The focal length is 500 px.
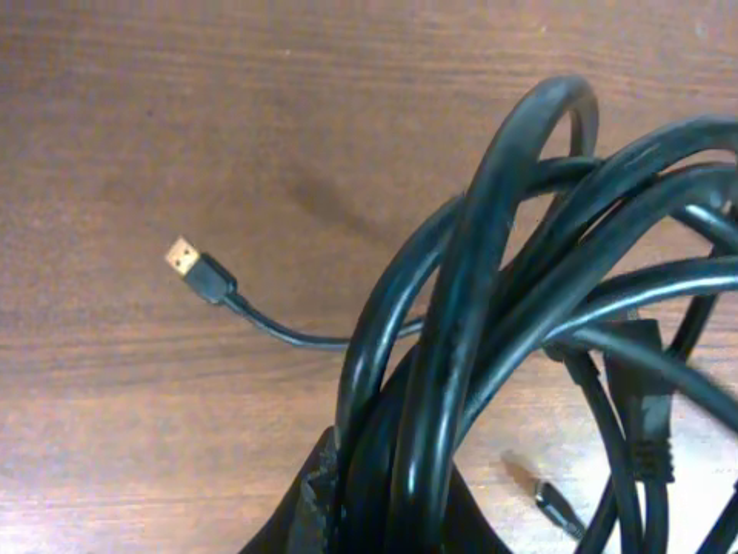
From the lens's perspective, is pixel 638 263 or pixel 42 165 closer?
pixel 42 165

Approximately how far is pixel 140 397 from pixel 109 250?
8.2 centimetres

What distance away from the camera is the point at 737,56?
328 millimetres

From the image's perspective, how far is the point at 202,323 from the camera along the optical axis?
0.910ft

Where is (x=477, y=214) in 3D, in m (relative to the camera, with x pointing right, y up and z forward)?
(0.014, 0.008, 0.065)

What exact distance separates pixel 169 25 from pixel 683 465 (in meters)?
0.405

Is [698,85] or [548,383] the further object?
[698,85]

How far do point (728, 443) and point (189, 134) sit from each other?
14.80 inches

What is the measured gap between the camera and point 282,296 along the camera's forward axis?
28.3 cm

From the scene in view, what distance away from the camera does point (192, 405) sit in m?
0.273

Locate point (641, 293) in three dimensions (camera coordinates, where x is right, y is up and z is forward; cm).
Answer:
(4.5, -0.3, 7.9)

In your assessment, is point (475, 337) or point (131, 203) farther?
point (131, 203)

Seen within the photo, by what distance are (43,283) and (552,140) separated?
12.01 inches

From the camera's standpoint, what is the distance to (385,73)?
0.302 metres

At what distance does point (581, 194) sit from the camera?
7.9 cm

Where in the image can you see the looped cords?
[545,308]

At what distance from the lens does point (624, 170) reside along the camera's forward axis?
0.080m

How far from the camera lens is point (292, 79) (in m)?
0.296
